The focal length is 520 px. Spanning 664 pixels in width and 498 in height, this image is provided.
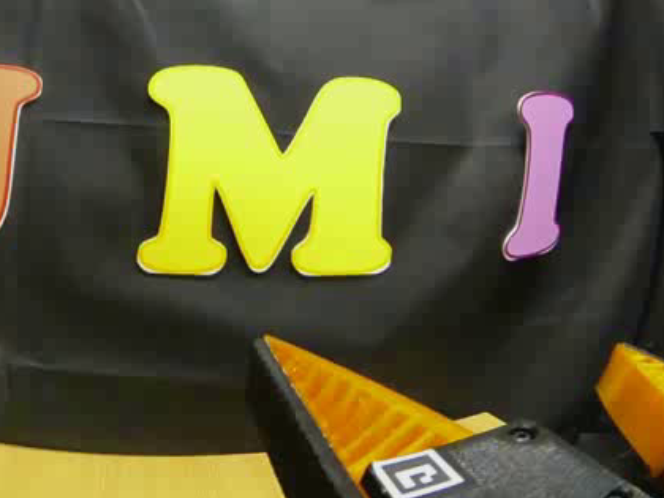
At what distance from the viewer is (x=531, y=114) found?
76.9 centimetres

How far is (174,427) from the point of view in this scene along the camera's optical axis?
0.714 meters

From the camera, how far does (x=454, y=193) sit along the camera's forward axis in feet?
2.538

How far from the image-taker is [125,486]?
57.6cm

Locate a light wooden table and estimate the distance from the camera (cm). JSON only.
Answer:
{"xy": [127, 489], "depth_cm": 57.1}

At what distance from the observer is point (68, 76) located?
551 mm

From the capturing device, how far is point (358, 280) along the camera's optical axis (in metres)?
0.746

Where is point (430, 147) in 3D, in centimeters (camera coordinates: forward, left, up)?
(75.5, -15.6, 16.3)

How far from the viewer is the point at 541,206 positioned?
80.1 centimetres

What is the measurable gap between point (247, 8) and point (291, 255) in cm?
39.8

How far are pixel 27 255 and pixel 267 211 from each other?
13.08 inches

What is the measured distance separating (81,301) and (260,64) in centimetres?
44.3

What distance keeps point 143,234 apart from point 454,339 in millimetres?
532

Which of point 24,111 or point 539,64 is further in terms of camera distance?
point 539,64

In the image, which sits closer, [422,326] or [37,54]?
[37,54]

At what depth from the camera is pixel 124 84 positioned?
57.9 centimetres

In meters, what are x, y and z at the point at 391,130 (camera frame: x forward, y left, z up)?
(0.722, -0.092, 0.188)
